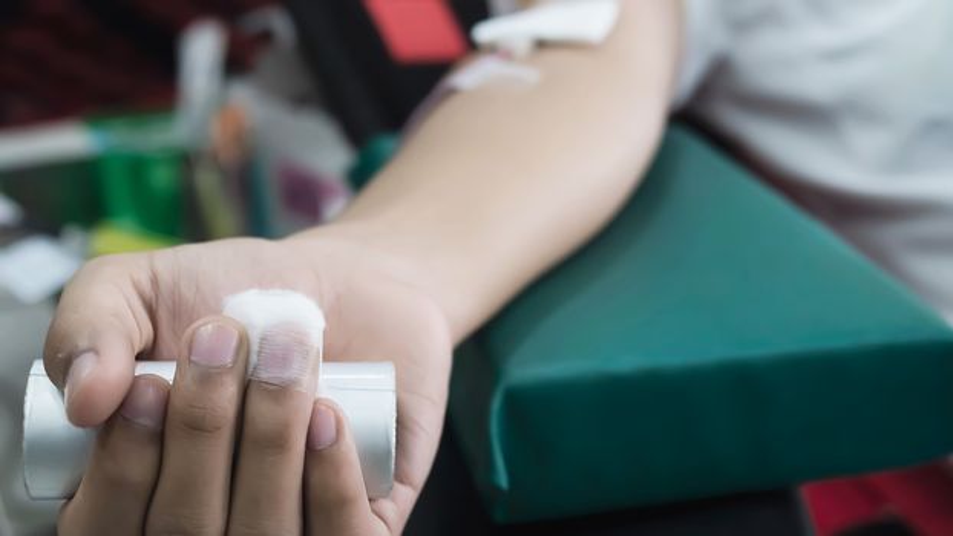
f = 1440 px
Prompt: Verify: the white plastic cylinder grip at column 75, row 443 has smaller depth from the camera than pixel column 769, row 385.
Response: Yes

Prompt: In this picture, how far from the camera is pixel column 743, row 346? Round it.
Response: Close to 45 cm.

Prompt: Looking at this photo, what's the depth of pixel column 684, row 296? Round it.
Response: Pixel column 684, row 296 sits about 47 cm away.

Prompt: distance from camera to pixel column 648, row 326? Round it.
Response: It's about 46 cm away.

